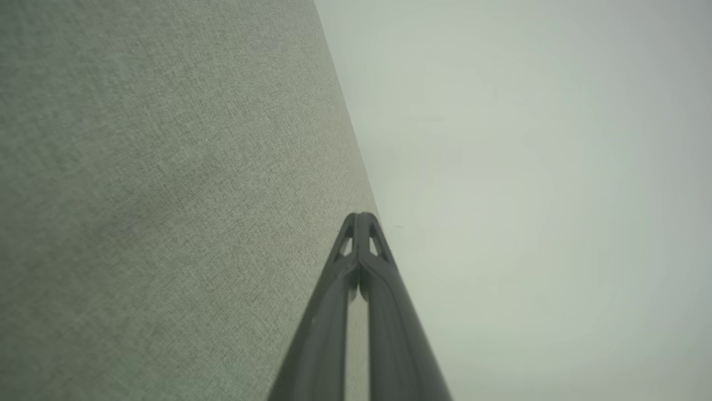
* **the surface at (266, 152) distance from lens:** 7 in.
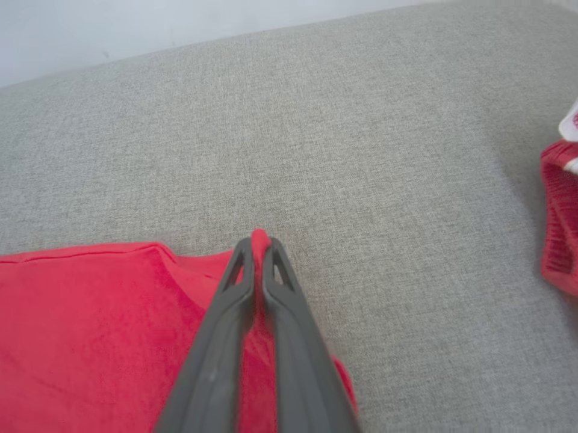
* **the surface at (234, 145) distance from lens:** 8 in.
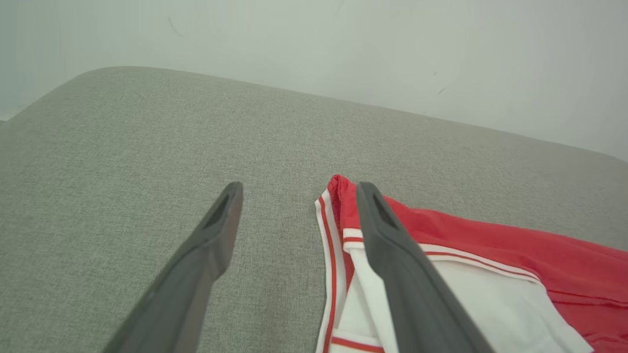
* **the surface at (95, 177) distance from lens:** 9 in.
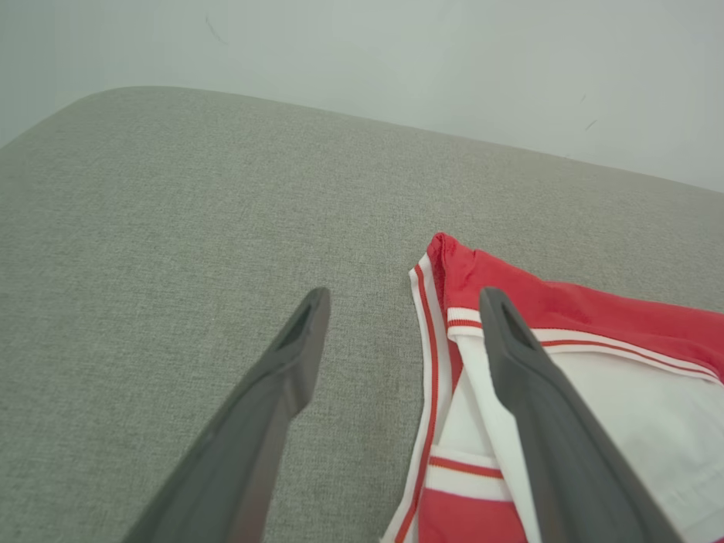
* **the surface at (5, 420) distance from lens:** 6 in.
